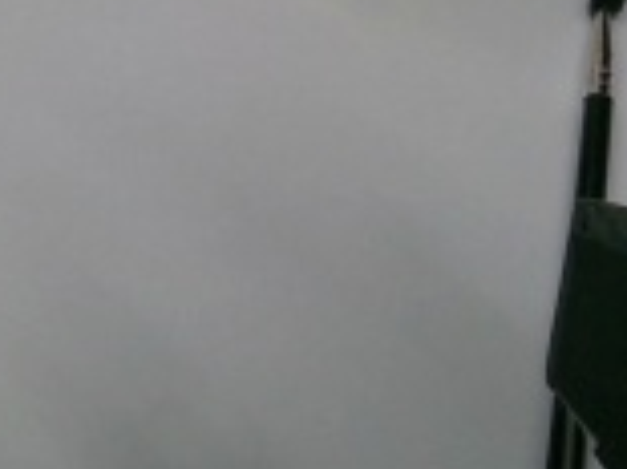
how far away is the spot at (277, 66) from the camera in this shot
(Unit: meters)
0.208 meters.
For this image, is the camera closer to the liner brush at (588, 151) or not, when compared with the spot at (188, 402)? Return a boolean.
False
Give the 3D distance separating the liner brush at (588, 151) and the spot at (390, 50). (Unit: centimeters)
They're about 5.0 centimeters apart.
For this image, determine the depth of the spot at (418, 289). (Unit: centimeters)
The depth is 17.6 centimeters.
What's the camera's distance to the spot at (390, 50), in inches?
Its depth is about 8.4 inches.
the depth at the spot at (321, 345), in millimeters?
Roughly 168 millimeters from the viewpoint.
